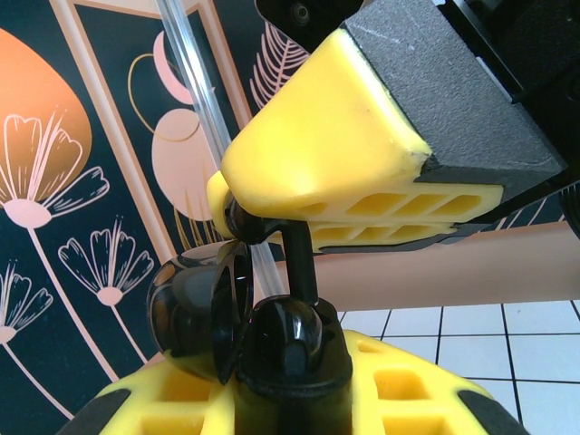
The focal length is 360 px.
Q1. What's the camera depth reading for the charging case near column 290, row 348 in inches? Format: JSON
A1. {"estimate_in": 2.4}

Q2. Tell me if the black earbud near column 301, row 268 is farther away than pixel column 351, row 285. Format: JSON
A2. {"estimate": false}

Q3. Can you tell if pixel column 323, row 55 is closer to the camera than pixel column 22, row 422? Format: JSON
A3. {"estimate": true}

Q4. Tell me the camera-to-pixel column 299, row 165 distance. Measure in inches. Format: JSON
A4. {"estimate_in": 2.7}

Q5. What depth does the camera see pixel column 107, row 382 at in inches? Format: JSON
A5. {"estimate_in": 21.4}

